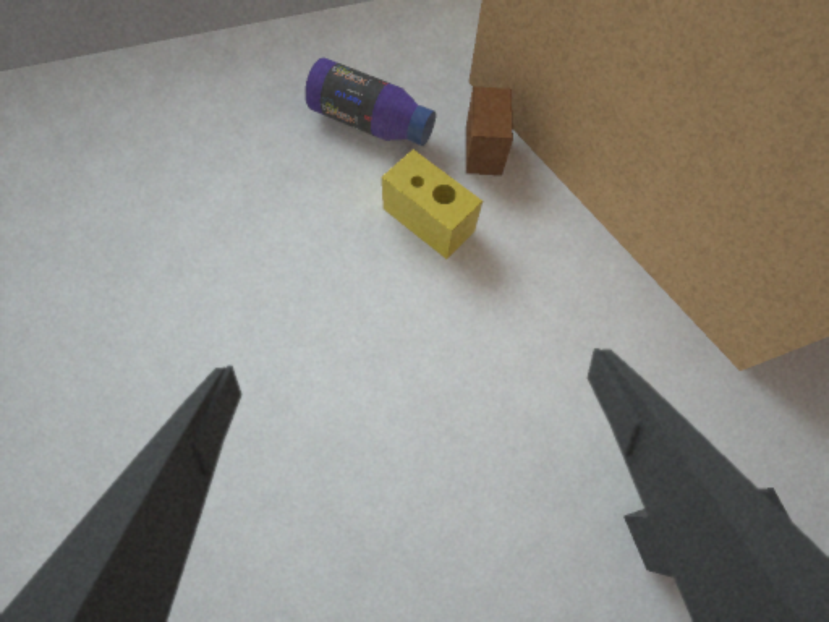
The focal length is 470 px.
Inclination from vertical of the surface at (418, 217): 1°
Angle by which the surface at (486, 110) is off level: 0°
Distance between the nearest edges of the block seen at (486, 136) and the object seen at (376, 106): 28 mm
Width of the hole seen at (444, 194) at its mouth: 18 mm
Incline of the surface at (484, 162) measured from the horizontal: 90°
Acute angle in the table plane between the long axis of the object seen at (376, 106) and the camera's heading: 68°
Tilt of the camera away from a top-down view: 22°
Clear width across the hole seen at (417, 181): 11 mm
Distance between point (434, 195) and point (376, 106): 94 mm
